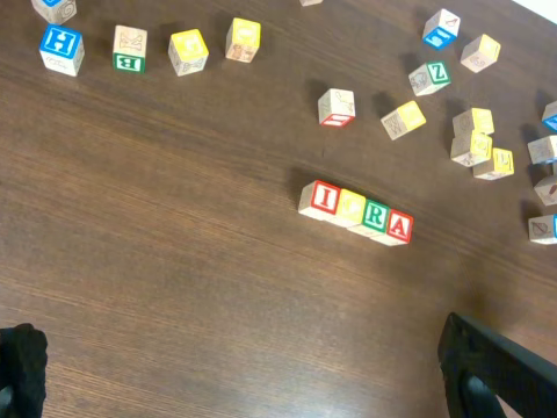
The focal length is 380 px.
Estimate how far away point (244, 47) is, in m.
0.402
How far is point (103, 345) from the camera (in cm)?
33.5
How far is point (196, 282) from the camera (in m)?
0.367
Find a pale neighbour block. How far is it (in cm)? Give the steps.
Location: (338, 99)
Endpoints: (318, 107), (354, 107)
Apparent size = 354 − 318 = 36 px
Physical size ≈ 3.9 cm
Depth = focal length × physical size ÷ apparent size = 380 × 3.9 ÷ 36 = 41.2 cm
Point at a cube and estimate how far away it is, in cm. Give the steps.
Location: (479, 56)
Endpoints: (469, 42), (491, 64)
Apparent size = √((491 − 469)² + (64 − 42)²) = 31 px
Physical size ≈ 4.1 cm
Depth = focal length × physical size ÷ apparent size = 380 × 4.1 ÷ 31 = 50.3 cm
